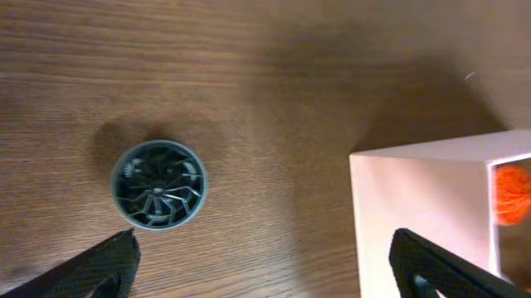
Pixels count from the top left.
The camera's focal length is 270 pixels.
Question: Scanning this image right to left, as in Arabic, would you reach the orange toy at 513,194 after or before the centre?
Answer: Before

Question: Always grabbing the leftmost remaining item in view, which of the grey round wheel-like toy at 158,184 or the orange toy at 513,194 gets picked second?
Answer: The orange toy

